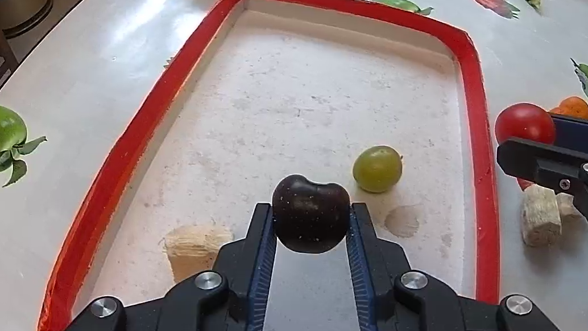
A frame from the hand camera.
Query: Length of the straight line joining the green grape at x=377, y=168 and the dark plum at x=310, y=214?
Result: 8.3 cm.
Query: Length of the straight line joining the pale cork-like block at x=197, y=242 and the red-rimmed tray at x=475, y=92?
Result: 20.8 cm.
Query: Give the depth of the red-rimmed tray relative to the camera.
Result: 23.5 cm.
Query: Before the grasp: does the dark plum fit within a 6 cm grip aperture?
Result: Yes.
